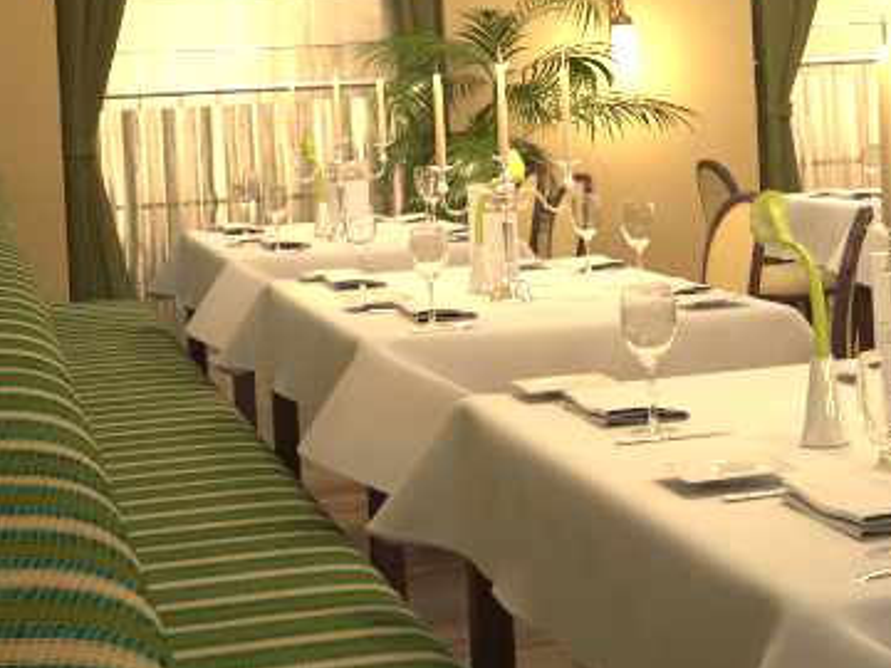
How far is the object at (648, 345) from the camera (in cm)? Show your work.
Edges: (643, 281), (655, 436)
Actual size ≈ 24.1 cm
Size in pixels = √((655 − 643)² + (436 − 281)²) = 155 px
Focal length ≈ 2190 px
Depth = focal length × actual size / size in pixels = 2190 × 24.1 / 155 = 340.5 cm
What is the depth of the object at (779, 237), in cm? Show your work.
Edges: (771, 190), (831, 447)
Actual size ≈ 39.3 cm
Size in pixels = √((831 − 771)² + (447 − 190)²) = 264 px
Depth = focal length × actual size / size in pixels = 2190 × 39.3 / 264 = 326.0 cm
